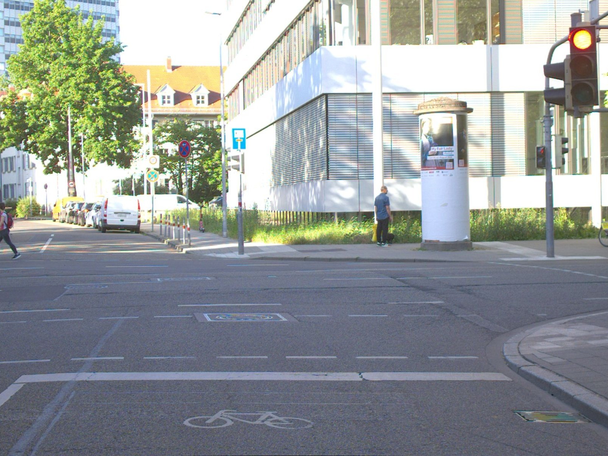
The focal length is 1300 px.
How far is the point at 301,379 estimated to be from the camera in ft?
37.5

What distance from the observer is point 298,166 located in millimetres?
58775

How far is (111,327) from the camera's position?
1554 cm

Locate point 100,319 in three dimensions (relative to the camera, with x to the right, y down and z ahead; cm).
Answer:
(-262, 117, 1669)

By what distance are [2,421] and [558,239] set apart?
84.6 ft

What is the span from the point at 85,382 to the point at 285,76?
53.9m

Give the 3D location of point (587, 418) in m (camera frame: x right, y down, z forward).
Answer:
(2.10, 1.41, 9.71)

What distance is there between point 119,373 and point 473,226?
25.5 m

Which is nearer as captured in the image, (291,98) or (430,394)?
(430,394)

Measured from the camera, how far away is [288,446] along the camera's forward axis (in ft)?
27.4

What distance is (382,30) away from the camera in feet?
155

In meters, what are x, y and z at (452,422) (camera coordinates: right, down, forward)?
(1.06, 1.39, 9.37)

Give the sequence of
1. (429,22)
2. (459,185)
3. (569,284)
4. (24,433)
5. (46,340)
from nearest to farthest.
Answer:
(24,433) → (46,340) → (569,284) → (459,185) → (429,22)

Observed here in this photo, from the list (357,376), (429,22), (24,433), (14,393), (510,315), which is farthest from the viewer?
(429,22)

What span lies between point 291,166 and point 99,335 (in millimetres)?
47283

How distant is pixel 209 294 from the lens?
815 inches

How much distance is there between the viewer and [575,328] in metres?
15.5

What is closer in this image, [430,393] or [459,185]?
[430,393]

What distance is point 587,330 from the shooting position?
1520 cm

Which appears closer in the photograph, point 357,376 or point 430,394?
point 430,394

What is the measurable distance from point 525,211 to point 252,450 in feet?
110

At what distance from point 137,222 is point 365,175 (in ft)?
61.4

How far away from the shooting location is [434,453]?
817cm
